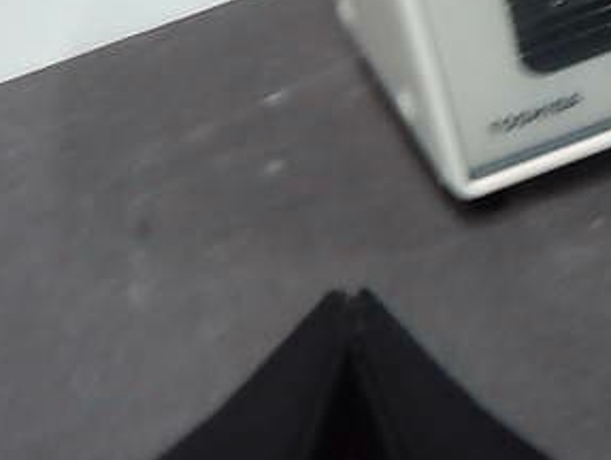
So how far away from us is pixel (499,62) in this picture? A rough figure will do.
373 millimetres
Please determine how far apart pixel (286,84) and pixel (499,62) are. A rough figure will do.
232 millimetres
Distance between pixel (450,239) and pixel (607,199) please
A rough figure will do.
70 millimetres
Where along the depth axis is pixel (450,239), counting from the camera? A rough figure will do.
426 millimetres
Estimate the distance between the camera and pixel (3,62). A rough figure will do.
707 millimetres
